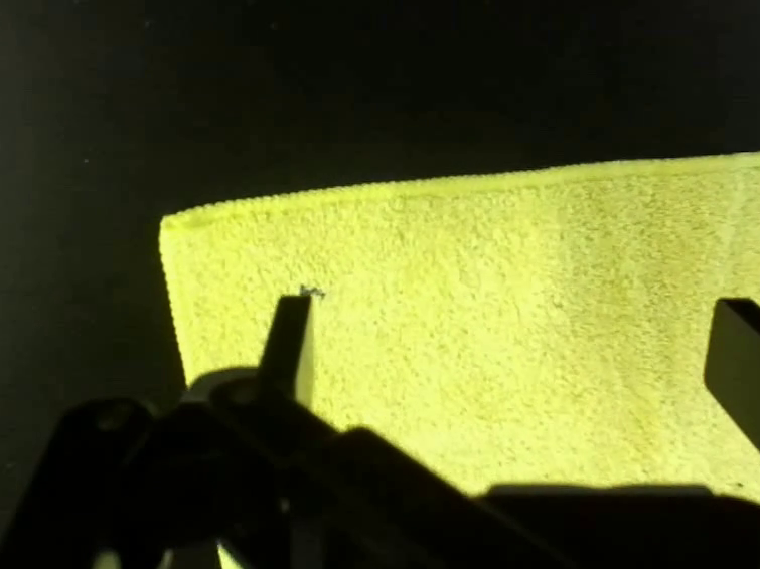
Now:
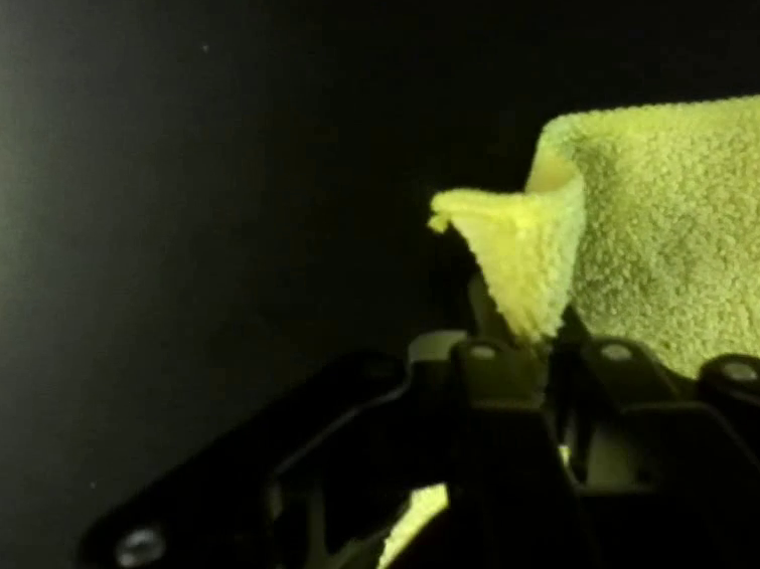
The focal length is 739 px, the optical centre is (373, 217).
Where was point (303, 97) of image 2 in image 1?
[160, 186]
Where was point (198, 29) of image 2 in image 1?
[84, 143]
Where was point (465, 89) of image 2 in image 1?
[273, 178]
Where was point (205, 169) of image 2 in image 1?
[91, 236]
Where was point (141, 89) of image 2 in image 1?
[43, 184]
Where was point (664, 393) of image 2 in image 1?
on the gripper
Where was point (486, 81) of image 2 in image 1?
[287, 173]
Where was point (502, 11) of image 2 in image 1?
[296, 128]
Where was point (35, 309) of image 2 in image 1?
out of view
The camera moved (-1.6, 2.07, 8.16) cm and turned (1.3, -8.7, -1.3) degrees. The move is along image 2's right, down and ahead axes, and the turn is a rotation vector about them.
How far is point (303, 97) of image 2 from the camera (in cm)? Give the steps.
Same point in image 1: (160, 186)
Lens distortion: small
Without the rotation = (160, 186) rotated by (-1.3, 8.7, 1.3) degrees = (278, 200)
Disparity in y = 200 − 97 = 103 px
Pixels from centre = 200 − 217 = -17 px
Depth = (focal length × move down − pixels from centre × move ahead) / disparity = (739 × 2.07 − (-17) × 8.16) / 103 = (1529.73 − (-138.72)) / 103 = 1668.45 / 103 = 16.2 cm
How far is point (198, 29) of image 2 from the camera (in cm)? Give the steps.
Same point in image 1: (84, 143)
Lens distortion: small
Without the rotation = (84, 143) rotated by (-1.3, 8.7, 1.3) degrees = (209, 158)
Disparity in y = 158 − 29 = 129 px
Pixels from centre = 158 − 217 = -59 px
Depth = (focal length × move down − pixels from centre × move ahead) / disparity = (739 × 2.07 − (-59) × 8.16) / 129 = (1529.73 − (-481.44)) / 129 = 2011.17 / 129 = 15.6 cm
